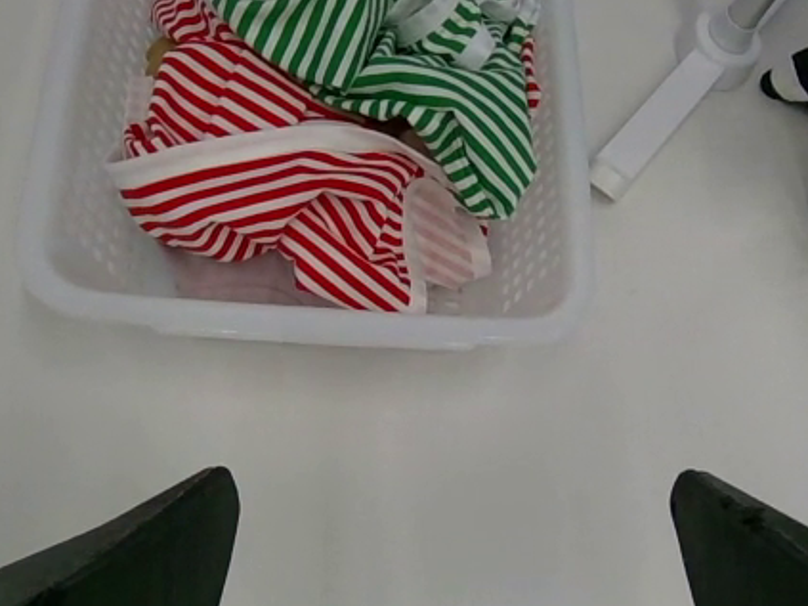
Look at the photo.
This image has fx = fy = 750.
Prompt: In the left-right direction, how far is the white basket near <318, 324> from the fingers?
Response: 6.8 cm to the left.

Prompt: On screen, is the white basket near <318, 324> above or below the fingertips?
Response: In the image, the white basket near <318, 324> is above the fingertips.

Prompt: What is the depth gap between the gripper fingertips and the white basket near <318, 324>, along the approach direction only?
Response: Close to 15.9 cm.

